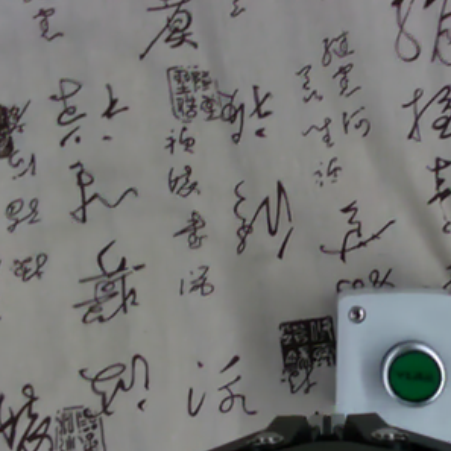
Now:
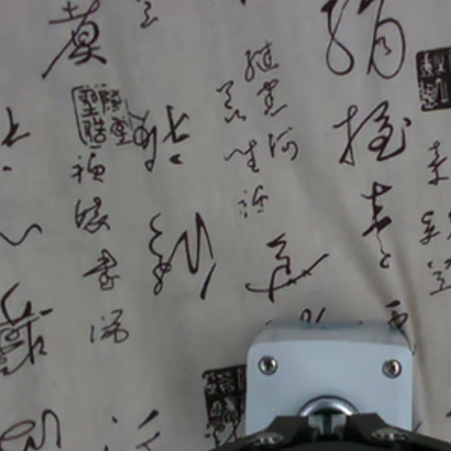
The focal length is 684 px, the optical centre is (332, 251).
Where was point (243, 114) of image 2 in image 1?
[320, 95]
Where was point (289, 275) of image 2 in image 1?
[359, 238]
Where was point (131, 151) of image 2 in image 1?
[219, 125]
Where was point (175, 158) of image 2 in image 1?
[260, 132]
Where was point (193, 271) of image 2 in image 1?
[272, 233]
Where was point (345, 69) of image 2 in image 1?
[412, 56]
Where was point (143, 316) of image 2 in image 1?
[227, 272]
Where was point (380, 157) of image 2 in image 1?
[443, 135]
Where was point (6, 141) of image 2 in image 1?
[106, 114]
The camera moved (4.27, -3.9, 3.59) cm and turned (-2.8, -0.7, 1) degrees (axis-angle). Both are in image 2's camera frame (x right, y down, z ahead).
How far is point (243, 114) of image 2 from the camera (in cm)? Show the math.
Match in image 1: (320, 95)
Lens distortion: small
Corrected for the turn = (320, 95) rotated by (2.8, 0.7, -1) degrees = (325, 60)
Disparity in x = 325 − 243 = 82 px
Pixels from centre = 325 − 332 = -7 px
Depth = (focal length × move right − pixels from centre × move ahead) ÷ disparity = (684 × 4.27 − (-7) × 3.59) ÷ 82 = (2920.68 − (-25.13)) ÷ 82 = 2945.81 ÷ 82 = 35.9 cm
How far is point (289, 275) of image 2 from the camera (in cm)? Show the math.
Match in image 1: (359, 238)
Lens distortion: small
Corrected for the turn = (359, 238) rotated by (2.8, 0.7, -1) degrees = (367, 204)
Disparity in x = 367 − 289 = 78 px
Pixels from centre = 367 − 332 = 35 px
Depth = (focal length × move right − pixels from centre × move ahead) ÷ disparity = (684 × 4.27 − 35 × 3.59) ÷ 78 = (2920.68 − 125.65) ÷ 78 = 2795.03 ÷ 78 = 35.8 cm
